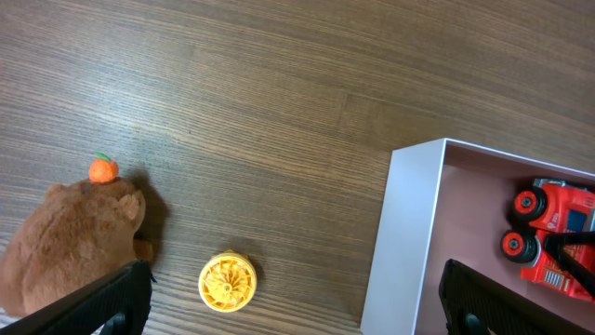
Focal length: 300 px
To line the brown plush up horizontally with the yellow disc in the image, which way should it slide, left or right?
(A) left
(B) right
(B)
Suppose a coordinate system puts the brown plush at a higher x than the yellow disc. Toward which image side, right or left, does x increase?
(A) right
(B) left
(B)
